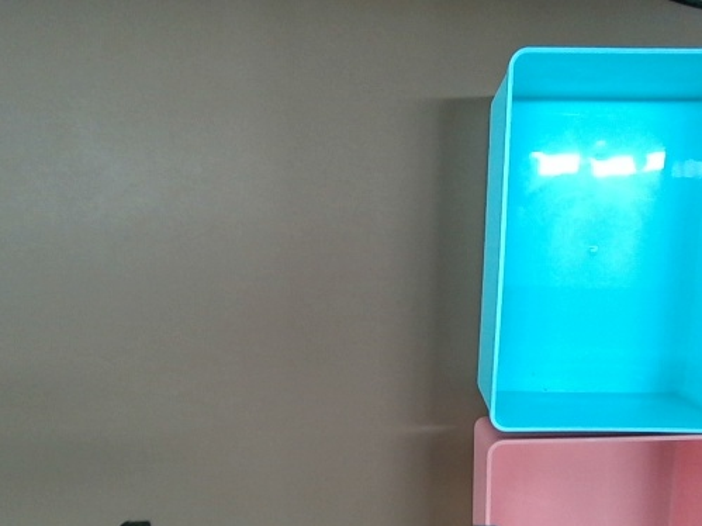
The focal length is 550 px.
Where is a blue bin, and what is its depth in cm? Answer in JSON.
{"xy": [645, 162], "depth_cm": 54.1}
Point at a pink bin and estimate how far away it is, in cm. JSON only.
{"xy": [628, 523], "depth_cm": 60.1}
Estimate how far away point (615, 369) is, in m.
0.574
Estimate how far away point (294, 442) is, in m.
0.590
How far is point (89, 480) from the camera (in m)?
0.599
